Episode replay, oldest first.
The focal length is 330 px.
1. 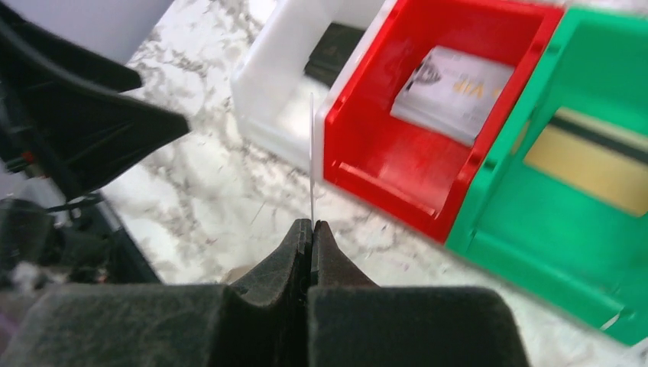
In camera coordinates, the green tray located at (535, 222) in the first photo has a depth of 25.8 cm.
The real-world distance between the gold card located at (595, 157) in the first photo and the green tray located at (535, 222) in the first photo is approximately 6.7 cm.
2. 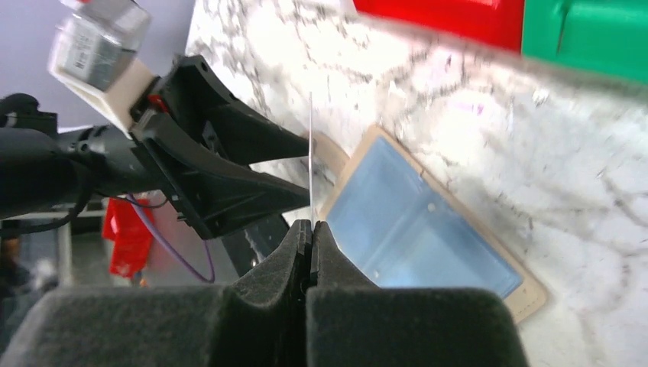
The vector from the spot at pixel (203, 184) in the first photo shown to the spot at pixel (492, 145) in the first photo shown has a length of 32.2 cm.
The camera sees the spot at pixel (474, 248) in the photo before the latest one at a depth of 23.5 cm.
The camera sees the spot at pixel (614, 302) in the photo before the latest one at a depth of 19.5 cm.
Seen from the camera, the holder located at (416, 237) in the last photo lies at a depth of 22.7 cm.
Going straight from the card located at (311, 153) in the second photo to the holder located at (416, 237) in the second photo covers 12.4 cm.
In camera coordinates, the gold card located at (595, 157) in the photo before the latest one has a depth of 25.2 cm.
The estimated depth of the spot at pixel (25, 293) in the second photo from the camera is 185.4 cm.
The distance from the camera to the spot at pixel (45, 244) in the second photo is 209.7 cm.
